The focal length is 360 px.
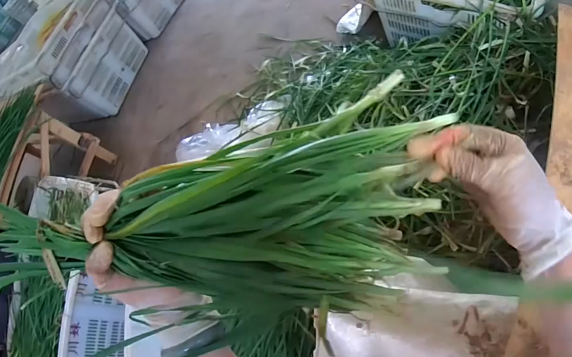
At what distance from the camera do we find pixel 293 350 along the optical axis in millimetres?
673

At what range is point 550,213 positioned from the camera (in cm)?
20.4

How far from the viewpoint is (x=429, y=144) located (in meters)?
0.24

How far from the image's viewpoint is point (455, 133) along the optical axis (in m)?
0.24

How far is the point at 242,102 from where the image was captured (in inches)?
49.97

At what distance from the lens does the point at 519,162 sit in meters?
0.21

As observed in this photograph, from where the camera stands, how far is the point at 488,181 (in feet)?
0.72
